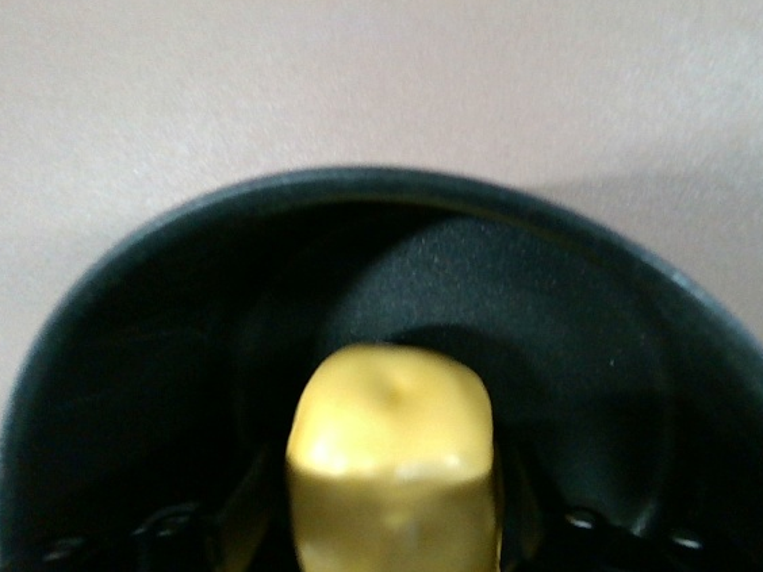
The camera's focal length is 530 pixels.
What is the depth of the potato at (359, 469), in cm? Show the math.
Actual size ≈ 5.3 cm
Edges: (286, 469), (494, 469)
Size in pixels = 494 - 286 = 208 px
Depth = focal length * actual size / size in pixels = 530 * 5.3 / 208 = 13.5 cm
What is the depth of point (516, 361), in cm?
16.4
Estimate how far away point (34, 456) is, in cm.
11.0
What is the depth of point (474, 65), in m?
0.159
